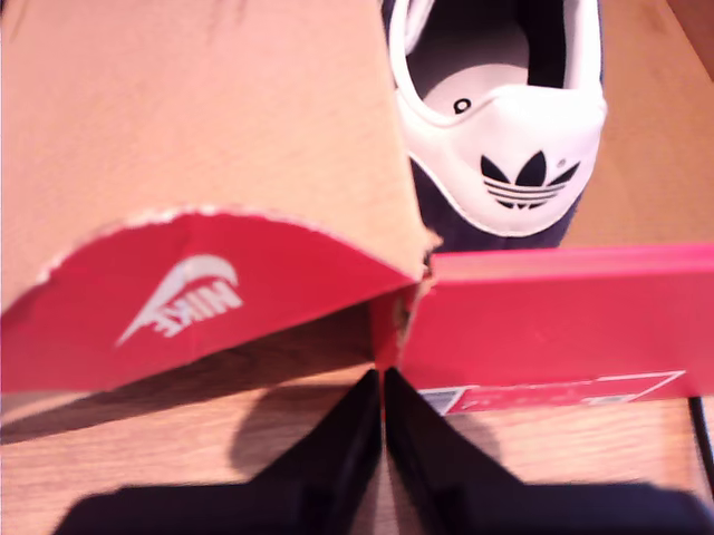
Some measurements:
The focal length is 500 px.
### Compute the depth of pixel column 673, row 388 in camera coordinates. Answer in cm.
approx. 18.1 cm

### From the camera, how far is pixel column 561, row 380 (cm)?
approx. 15.9 cm

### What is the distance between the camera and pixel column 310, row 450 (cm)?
approx. 9.0 cm

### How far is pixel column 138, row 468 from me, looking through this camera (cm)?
approx. 17.4 cm

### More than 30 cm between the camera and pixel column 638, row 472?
no

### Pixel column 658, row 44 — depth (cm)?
approx. 29.1 cm

